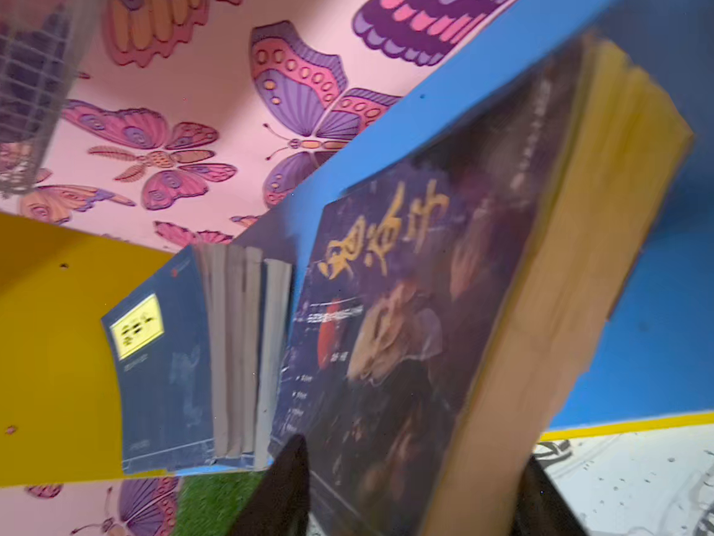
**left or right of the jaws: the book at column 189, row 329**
Should be left.

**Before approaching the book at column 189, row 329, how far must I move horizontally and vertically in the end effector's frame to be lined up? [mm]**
You'd move 141 mm left and 106 mm down.

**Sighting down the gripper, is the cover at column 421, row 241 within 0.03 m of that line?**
Yep.

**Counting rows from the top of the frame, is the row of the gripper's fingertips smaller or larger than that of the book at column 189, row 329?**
The row number is larger for the gripper's fingertips.

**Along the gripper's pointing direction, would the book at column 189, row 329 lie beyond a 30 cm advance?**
Nope.

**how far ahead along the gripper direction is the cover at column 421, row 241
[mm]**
Still 64 mm.

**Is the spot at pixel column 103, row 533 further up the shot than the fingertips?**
Nope.

